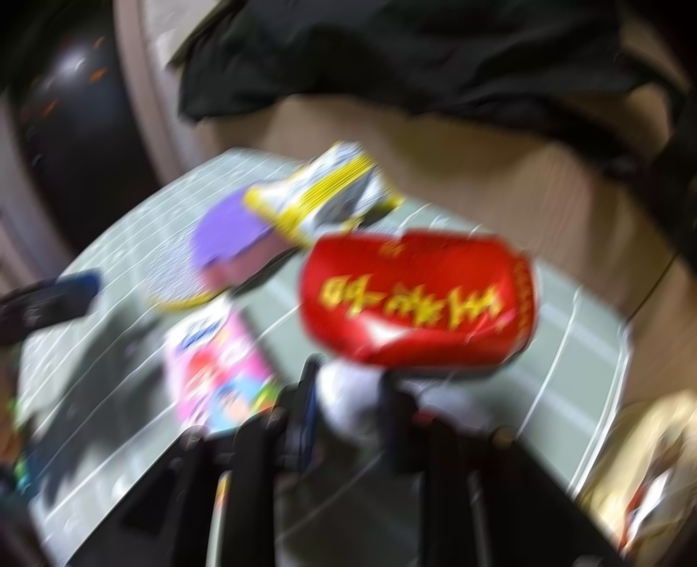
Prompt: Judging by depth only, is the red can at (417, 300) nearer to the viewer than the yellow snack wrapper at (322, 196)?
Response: Yep

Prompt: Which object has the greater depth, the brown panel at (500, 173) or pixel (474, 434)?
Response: Looking at the brown panel at (500, 173) and pixel (474, 434), the one further back is the brown panel at (500, 173).

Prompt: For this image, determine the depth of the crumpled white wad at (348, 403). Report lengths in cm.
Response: The distance from the camera to the crumpled white wad at (348, 403) is 9.7 cm.

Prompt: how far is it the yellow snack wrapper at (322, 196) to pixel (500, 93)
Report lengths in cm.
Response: In the real scene, the yellow snack wrapper at (322, 196) and pixel (500, 93) are separated by 13.1 cm, point to point.

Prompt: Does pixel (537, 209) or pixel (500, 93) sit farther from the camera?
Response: Of pixel (537, 209) and pixel (500, 93), the more remote from the camera is pixel (537, 209).

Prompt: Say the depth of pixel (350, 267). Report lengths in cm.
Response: The distance from the camera to pixel (350, 267) is 11.2 cm.

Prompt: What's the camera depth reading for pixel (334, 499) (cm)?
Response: The estimated depth of pixel (334, 499) from the camera is 9.4 cm.

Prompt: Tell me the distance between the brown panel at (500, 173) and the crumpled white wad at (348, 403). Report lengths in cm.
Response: The brown panel at (500, 173) and the crumpled white wad at (348, 403) sit about 17.8 cm from each other.

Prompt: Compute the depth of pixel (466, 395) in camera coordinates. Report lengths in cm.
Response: Pixel (466, 395) sits 11.9 cm from the camera.

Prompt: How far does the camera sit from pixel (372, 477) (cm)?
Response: Pixel (372, 477) sits 10.0 cm from the camera.

